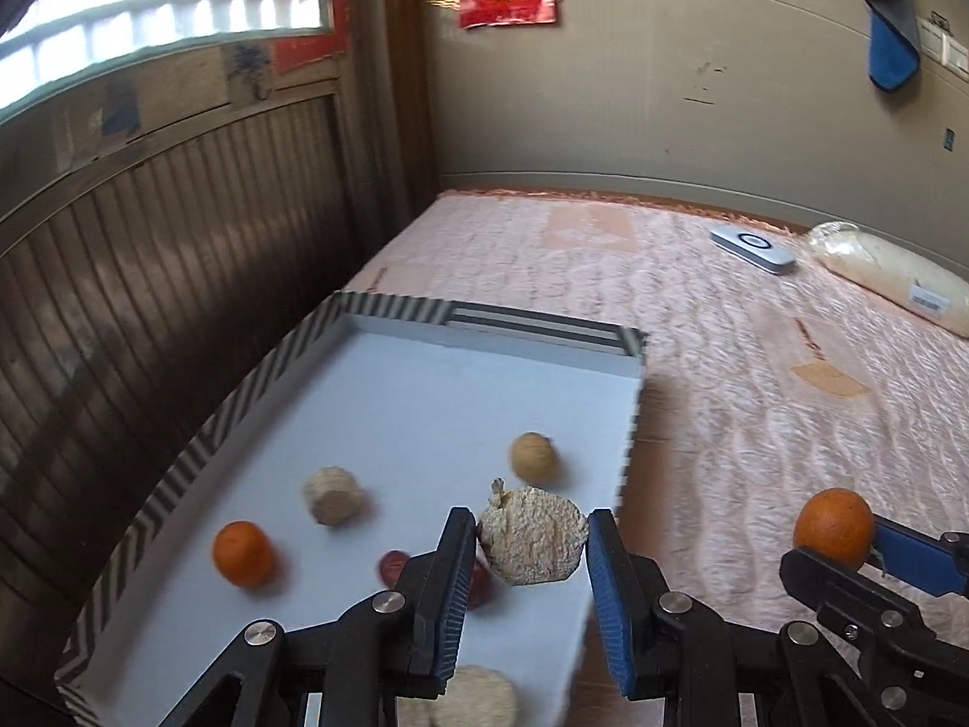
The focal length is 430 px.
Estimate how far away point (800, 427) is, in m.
0.237
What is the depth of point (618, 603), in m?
0.081
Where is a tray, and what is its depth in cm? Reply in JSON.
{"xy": [415, 394], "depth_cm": 26.0}
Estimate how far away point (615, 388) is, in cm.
25.9
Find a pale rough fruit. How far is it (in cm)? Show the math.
Pixel: (532, 533)
Endpoints: (514, 585), (544, 491)
Size in pixels = sqrt((544 - 514)**2 + (585 - 491)**2) = 99 px
Actual size ~ 2.8 cm
Distance from the camera = focal length * actual size / size in pixels = 430 * 2.8 / 99 = 12.2 cm
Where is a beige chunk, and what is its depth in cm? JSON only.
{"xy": [477, 710], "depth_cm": 12.4}
